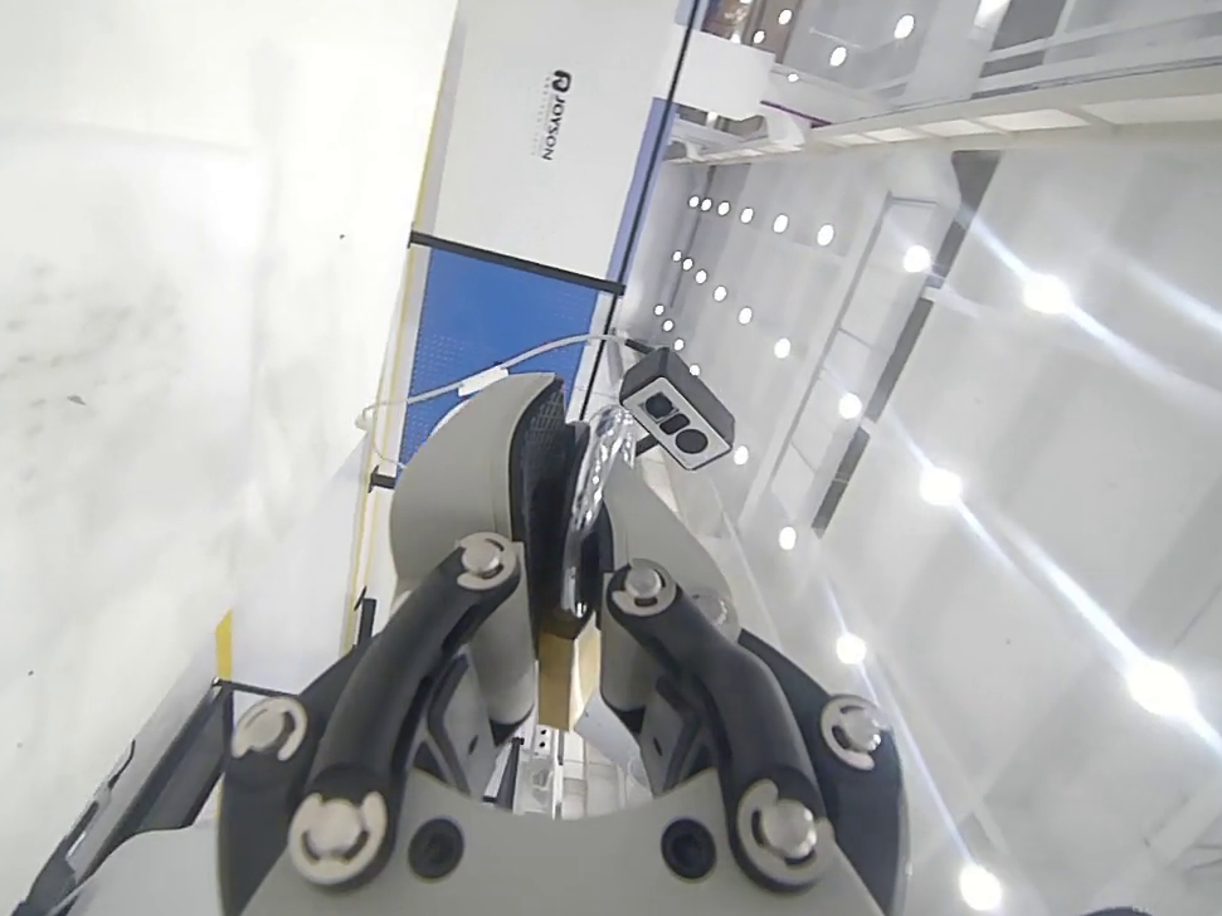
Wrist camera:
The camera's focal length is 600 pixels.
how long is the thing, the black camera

70 mm

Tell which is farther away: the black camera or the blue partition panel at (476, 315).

the blue partition panel

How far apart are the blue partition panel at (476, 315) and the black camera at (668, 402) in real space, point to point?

3307 mm

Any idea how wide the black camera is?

39 mm

